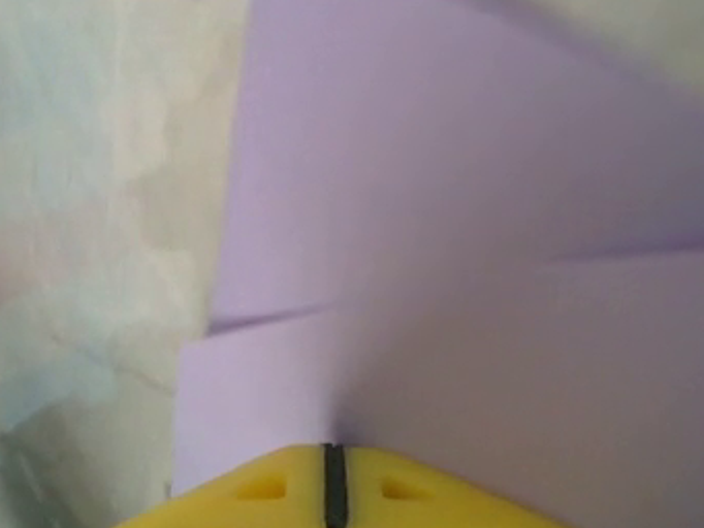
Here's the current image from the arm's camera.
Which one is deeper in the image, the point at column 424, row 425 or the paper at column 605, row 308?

point at column 424, row 425

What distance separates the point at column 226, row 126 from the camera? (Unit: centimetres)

9.0

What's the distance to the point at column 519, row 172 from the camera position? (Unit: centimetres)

6.4

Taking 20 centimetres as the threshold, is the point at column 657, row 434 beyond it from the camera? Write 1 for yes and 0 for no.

0

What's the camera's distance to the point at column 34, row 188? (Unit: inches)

5.4

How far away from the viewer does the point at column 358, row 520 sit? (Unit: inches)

2.9

